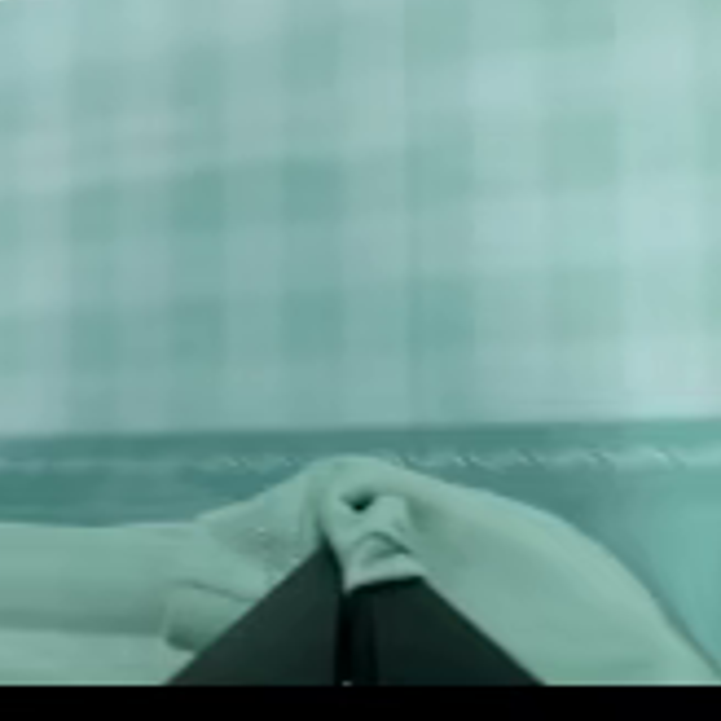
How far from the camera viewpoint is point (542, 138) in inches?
21.26

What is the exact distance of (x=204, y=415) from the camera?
1.956ft

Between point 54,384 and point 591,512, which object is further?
point 54,384

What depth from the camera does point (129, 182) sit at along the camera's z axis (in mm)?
636

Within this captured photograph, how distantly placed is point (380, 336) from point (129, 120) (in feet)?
0.737

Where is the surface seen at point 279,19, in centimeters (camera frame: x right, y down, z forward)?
(-4.9, -20.6, 61.0)

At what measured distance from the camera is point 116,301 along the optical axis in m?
0.629

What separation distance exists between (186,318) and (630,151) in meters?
0.271

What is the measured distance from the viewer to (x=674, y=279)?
504 mm

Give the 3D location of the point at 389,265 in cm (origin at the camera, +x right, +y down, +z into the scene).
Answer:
(1.6, -5.3, 56.5)

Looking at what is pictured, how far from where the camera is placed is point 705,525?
1.566 feet

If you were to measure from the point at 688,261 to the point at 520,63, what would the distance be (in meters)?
0.143

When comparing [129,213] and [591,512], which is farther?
[129,213]

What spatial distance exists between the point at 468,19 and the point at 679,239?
0.173 meters

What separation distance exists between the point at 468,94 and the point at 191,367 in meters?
0.225

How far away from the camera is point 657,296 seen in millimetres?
506

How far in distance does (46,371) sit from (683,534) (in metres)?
0.397

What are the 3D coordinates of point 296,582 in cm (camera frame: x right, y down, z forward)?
(-1.1, 3.7, 16.8)

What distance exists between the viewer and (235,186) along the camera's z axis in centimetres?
60.7

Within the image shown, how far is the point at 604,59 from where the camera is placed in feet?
1.750
